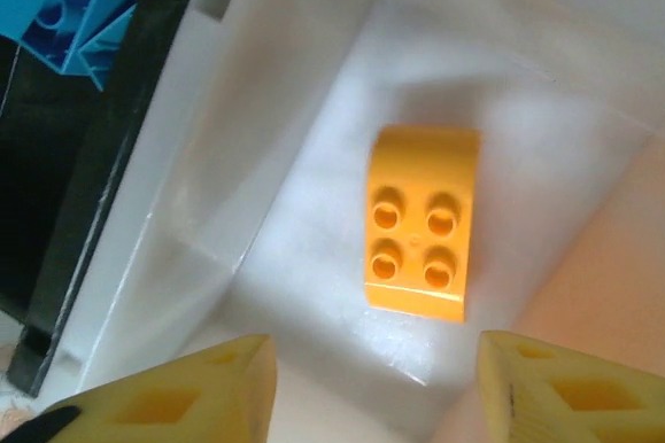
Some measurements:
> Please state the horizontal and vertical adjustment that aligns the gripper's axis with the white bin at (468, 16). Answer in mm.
right: 27 millimetres / up: 60 millimetres
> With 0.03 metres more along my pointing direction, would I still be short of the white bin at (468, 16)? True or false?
true
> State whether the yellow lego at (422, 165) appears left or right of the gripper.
right
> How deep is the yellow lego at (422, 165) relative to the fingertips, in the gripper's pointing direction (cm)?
4.8 centimetres
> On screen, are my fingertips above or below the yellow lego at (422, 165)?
below
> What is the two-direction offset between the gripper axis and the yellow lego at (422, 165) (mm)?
right: 14 millimetres / up: 22 millimetres
